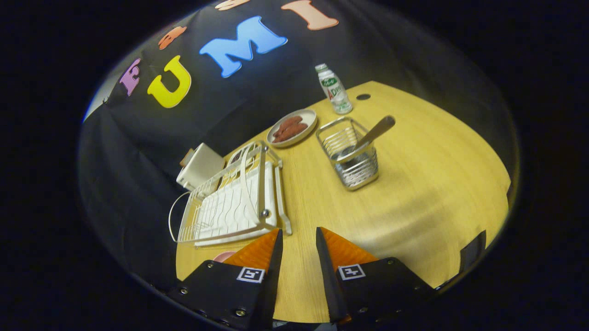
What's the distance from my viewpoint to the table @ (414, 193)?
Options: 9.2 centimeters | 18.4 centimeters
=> 18.4 centimeters
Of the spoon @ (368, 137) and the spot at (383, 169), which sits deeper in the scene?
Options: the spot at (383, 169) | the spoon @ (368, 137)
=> the spot at (383, 169)
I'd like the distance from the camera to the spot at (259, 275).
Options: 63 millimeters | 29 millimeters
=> 63 millimeters
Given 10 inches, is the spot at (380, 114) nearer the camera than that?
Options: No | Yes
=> No
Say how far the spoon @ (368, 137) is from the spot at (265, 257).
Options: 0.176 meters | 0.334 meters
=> 0.176 meters
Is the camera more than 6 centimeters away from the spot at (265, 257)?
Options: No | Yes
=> Yes
